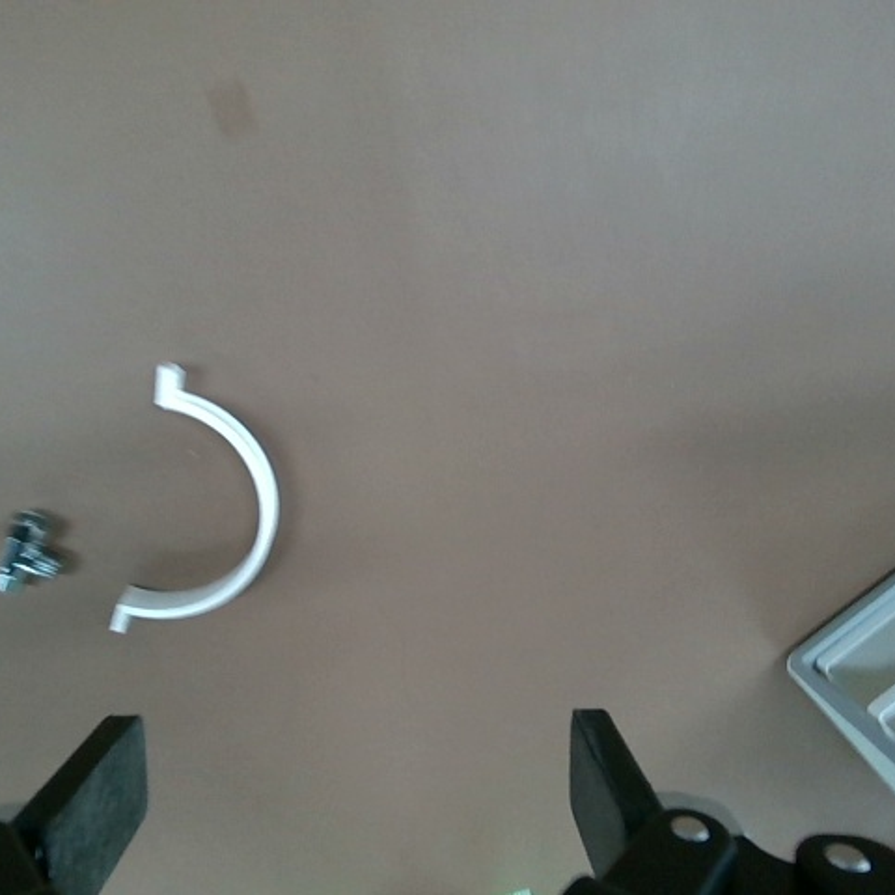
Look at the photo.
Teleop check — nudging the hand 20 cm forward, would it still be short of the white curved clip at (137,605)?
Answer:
yep
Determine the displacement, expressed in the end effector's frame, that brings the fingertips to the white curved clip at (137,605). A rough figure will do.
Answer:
18 cm left, 7 cm down, 34 cm forward
